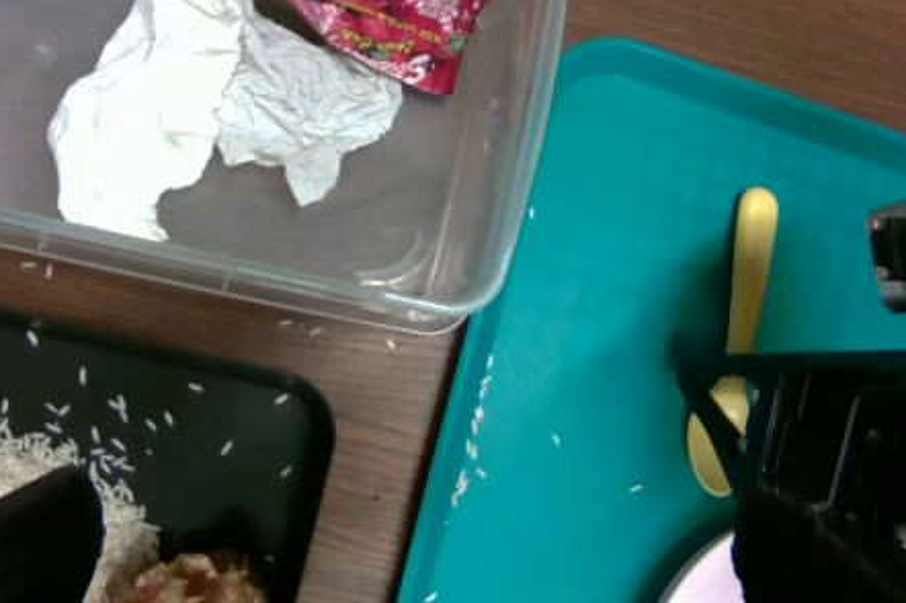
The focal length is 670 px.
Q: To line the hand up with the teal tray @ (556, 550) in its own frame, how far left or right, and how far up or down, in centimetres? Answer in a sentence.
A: It's 6.7cm right and 19.1cm down in the gripper's frame.
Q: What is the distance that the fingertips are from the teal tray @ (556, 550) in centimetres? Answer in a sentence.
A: The gap is 25.7cm.
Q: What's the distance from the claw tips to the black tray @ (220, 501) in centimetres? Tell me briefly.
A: About 23.7cm.
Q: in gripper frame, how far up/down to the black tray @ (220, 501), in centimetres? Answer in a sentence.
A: Shift 15.6cm down.
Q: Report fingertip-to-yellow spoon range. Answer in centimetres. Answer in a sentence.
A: It measures 31.8cm.
